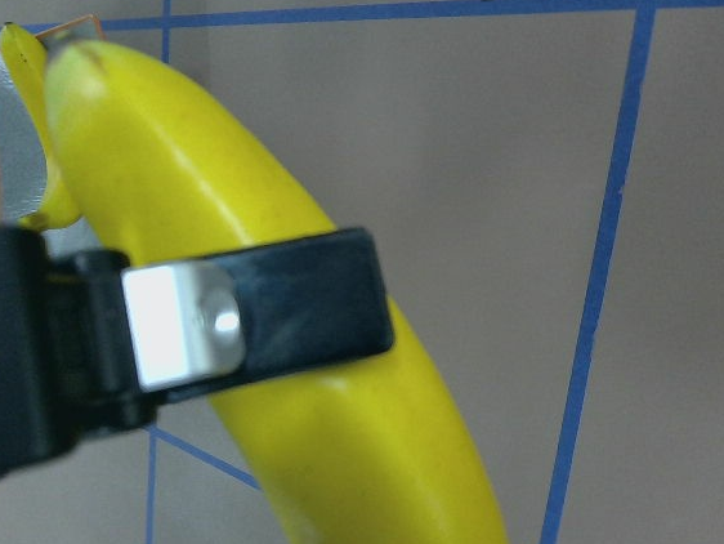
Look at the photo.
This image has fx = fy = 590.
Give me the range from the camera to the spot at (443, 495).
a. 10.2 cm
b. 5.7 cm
a
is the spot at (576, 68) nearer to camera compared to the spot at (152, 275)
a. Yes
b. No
b
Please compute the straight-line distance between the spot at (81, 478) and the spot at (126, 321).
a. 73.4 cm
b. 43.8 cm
a
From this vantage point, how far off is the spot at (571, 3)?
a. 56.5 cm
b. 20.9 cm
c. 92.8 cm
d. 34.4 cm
d
